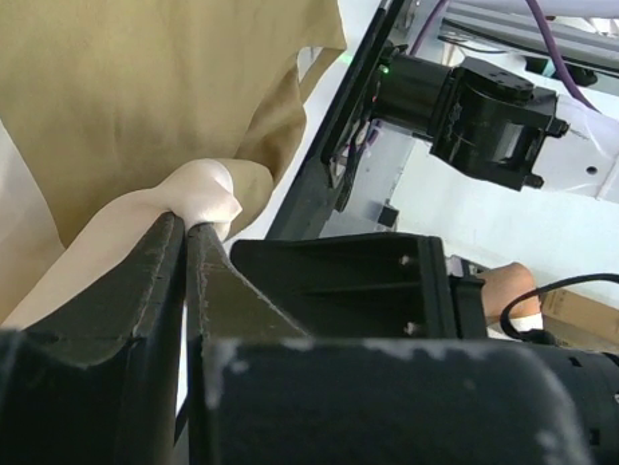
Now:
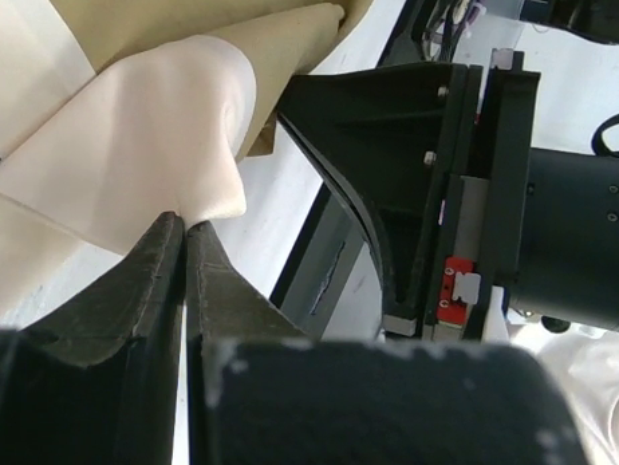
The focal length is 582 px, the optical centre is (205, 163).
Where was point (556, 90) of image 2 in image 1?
[436, 211]
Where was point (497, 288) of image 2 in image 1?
hidden
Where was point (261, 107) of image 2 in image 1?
hidden
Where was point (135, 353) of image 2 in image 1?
on the gripper
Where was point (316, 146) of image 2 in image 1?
hidden
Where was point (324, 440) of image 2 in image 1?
on the gripper
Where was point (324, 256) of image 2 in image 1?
hidden
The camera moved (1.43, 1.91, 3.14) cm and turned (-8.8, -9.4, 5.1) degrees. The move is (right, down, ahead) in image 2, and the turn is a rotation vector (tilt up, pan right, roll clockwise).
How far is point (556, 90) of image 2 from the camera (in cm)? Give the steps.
In image 1: (436, 211)
Lens distortion: small
Corrected for the turn = (436, 211) rotated by (8.8, 9.4, -5.1) degrees = (556, 95)
Shift in y = 95 − 90 = 5 px, too small to triangulate
Depth ≈ 212.9 cm
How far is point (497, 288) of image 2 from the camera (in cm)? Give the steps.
In image 1: hidden, so can't triangulate
Depth ≈ 16.5 cm
